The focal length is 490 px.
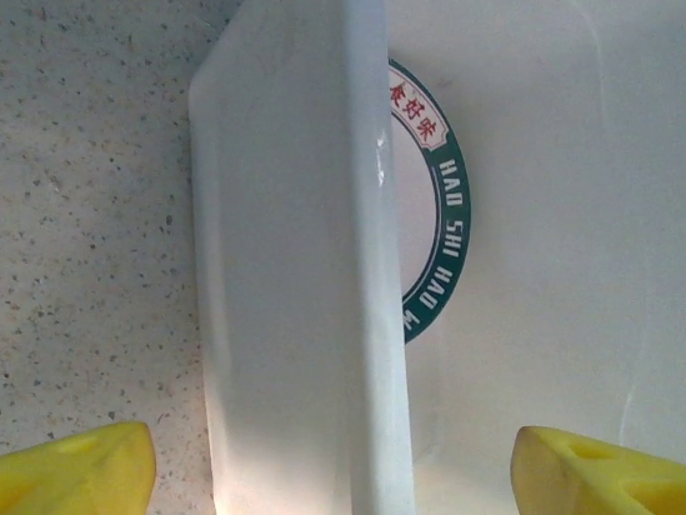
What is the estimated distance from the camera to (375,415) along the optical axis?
0.11 metres

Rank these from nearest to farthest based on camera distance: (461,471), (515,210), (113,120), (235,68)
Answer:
(235,68)
(113,120)
(515,210)
(461,471)

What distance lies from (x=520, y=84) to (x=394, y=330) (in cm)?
25.2

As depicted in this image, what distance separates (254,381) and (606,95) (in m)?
0.24

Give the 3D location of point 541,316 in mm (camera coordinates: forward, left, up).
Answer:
(308, -124, -37)

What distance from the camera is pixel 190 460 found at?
0.26 metres

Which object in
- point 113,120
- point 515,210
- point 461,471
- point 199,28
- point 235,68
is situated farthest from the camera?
point 461,471

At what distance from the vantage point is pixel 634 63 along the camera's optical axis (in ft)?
0.86

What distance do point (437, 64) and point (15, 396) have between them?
0.30 m

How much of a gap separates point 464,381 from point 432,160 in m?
0.16

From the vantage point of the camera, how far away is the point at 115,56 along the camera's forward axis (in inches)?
9.81

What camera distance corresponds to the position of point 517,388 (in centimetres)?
31.8

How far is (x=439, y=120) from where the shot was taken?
32.5 cm

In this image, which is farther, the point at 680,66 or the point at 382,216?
the point at 680,66

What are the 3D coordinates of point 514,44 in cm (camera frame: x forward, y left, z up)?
(29.3, -10.1, 12.6)

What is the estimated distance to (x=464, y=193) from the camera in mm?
335

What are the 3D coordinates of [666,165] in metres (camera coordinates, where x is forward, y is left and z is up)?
(0.256, -0.166, 0.047)

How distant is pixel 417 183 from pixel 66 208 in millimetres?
208

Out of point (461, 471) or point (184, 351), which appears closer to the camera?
point (184, 351)

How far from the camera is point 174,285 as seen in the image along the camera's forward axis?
261 mm

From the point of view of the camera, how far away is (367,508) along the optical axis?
113mm

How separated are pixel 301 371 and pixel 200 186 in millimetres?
135

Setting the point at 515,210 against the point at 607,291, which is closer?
the point at 607,291
